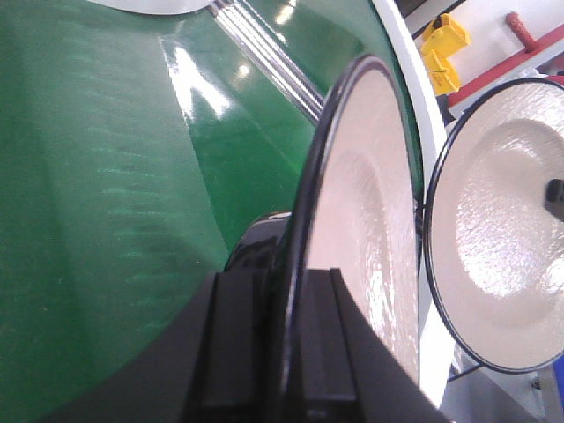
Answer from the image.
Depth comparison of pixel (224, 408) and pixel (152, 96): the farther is pixel (152, 96).
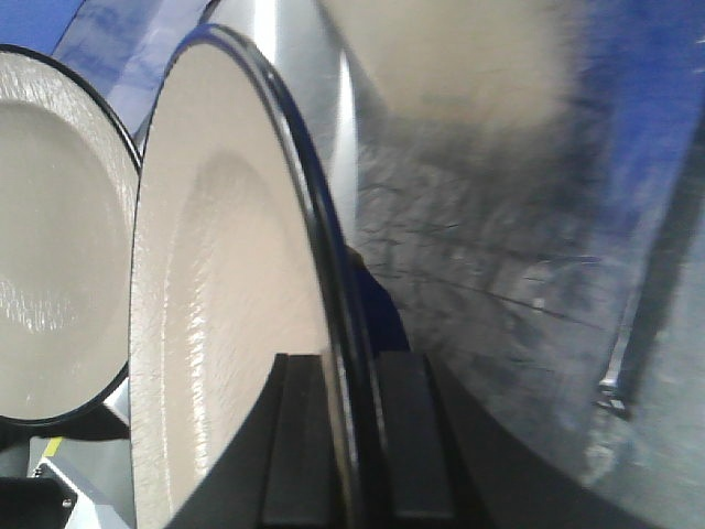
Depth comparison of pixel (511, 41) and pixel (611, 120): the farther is pixel (511, 41).
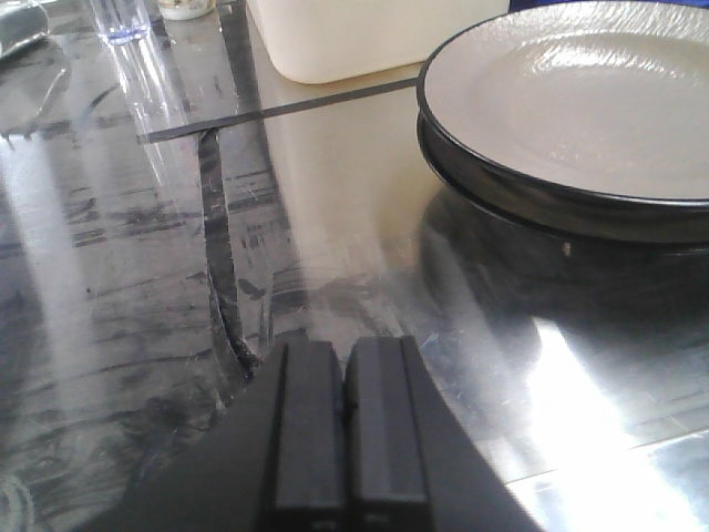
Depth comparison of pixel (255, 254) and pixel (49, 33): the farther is pixel (49, 33).
